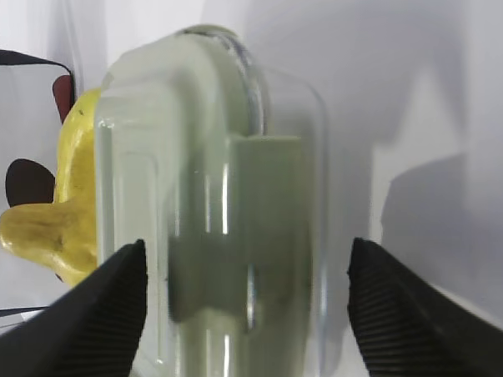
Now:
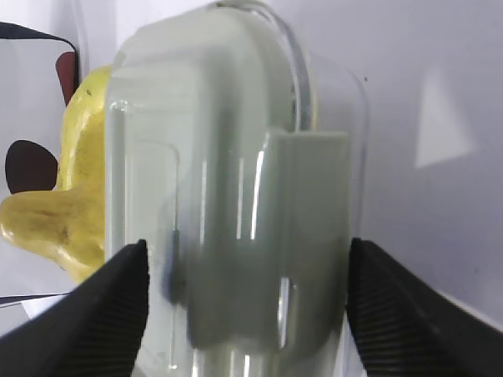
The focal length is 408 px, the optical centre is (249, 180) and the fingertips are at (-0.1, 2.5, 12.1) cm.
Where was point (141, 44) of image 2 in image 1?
[123, 69]
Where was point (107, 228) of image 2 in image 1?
[98, 235]
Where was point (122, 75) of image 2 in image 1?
[108, 96]
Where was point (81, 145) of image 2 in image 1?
[75, 161]
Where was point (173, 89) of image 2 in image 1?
[149, 107]
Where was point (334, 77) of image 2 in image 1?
[292, 88]
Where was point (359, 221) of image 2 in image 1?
[326, 219]
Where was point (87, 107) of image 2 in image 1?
[79, 125]
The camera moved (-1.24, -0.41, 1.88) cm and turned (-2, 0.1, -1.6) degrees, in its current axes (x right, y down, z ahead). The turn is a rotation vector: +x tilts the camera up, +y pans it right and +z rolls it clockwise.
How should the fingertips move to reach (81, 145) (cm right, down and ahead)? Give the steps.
Match in image 1: (75, 161)
Lens distortion: small
Corrected for the turn = (75, 161) rotated by (2, -0.1, 1.6) degrees = (75, 142)
Disparity in x = 75 − 81 = -6 px, too small to triangulate
Depth ≈ 27.4 cm
Right of the camera = (x − centre x) × depth / focal length = (81 − 249) × 27.4 / 408 = -11.3 cm
Down from the camera = (y − centre y) × depth / focal length = (145 − 180) × 27.4 / 408 = -2.4 cm
Offset = (right, down, depth) − fingertips = (-11.3, -2.4, 27.4) − (-0.1, 2.5, 12.1) = (-11.2, -4.9, 15.3) cm
Between the fingers? no
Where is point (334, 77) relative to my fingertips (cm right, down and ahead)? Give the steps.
Match in image 1: (292, 88)
Lens distortion: small
Corrected for the turn = (292, 88) rotated by (2, -0.1, 1.6) degrees = (294, 74)
Disparity in x = 294 − 334 = -40 px
Pixels from centre = 294 − 249 = 45 px
Depth = (focal length × move right − pixels from centre × move ahead) / disparity = (408 × (-1.24) − 45 × 1.88) / (-40) = (-505.92 − 84.6) / (-40) = -590.52 / (-40) = 14.8 cm
Right of the camera = (x − centre x) × depth / focal length = (334 − 249) × 14.8 / 408 = 3.1 cm
Down from the camera = (y − centre y) × depth / focal length = (77 − 180) × 14.8 / 408 = -3.7 cm
Offset = (right, down, depth) − fingertips = (3.1, -3.7, 14.8) − (-0.1, 2.5, 12.1) = (3.2, -6.2, 2.7) cm
Between the fingers? no
